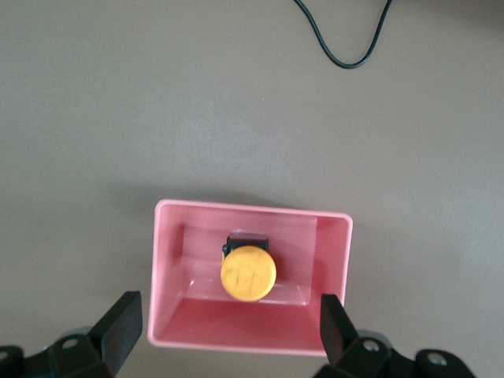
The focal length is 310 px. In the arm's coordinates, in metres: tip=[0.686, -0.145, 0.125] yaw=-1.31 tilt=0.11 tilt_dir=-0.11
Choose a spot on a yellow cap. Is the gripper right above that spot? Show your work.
Yellow cap: pixel (249, 269)
Going straight down, the gripper lands at: (235, 275)
Gap right in the image ≈ 0.010 m
Gap up in the image ≈ 0.005 m
Image right, in the arm's axes = (cos(yaw), sin(yaw)) = (cos(-1.31), sin(-1.31)) = (0.258, -0.966)
Image up, in the arm's axes = (-sin(yaw), cos(yaw)) = (0.966, 0.258)
Move = gap right · image right + gap up · image up = 0.010 · (0.258, -0.966) + 0.005 · (0.966, 0.258) = (0.007, -0.008) m
New position = tip + move = (0.686, -0.145) + (0.007, -0.008) = (0.693, -0.153) m
Distance to move = √(0.007² + (-0.008)²) = 0.011 m
Lined up (within 0.02 m)? 0.011 < 0.02, so yes
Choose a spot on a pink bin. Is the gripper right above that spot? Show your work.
Pink bin: pixel (193, 314)
Going straight down, the gripper lands at: (235, 275)
Gap right in the image ≈ -0.038 m
Gap up in the image ≈ -0.050 m
Image right, in the arm's axes = (cos(yaw), sin(yaw)) = (cos(-1.31), sin(-1.31)) = (0.258, -0.966)
Image up, in the arm's axes = (-sin(yaw), cos(yaw)) = (0.966, 0.258)
Move = gap right · image right + gap up · image up = -0.038 · (0.258, -0.966) + (-0.050) · (0.966, 0.258) = (-0.058, 0.024) m
New position = tip + move = (0.686, -0.145) + (-0.058, 0.024) = (0.628, -0.121) m
Distance to move = √((-0.058)² + 0.024²) = 0.063 m
Lined up (within 0.02 m)? 0.063 ≥ 0.02, so no
